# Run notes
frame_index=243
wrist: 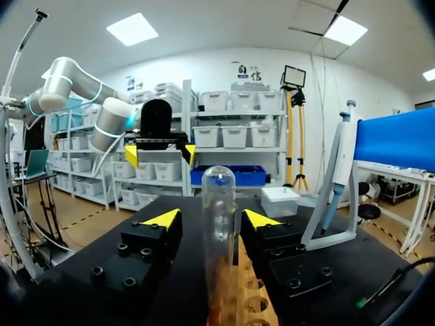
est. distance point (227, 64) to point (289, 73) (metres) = 1.21
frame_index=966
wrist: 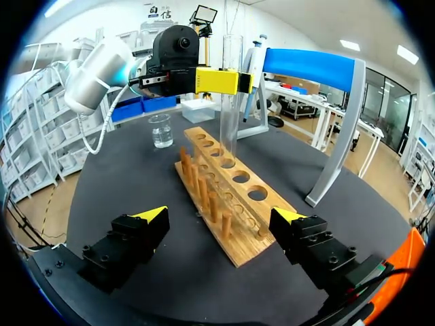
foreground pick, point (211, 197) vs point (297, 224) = point (297, 224)
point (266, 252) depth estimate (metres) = 0.16
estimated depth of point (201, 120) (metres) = 0.55
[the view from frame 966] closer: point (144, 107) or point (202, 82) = point (202, 82)
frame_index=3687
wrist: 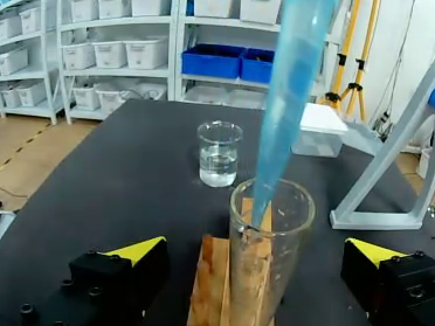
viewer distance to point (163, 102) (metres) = 0.65
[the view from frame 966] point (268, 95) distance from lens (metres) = 2.96
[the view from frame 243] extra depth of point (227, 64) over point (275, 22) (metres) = 0.79
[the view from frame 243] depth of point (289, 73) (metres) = 1.35
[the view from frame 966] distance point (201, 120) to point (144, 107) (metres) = 1.34
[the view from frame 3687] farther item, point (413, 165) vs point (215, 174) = point (413, 165)
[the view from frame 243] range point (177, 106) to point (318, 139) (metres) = 2.15
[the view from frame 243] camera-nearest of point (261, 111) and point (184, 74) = point (261, 111)
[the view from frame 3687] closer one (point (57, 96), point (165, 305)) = point (165, 305)
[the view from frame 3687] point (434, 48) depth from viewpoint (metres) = 1.59
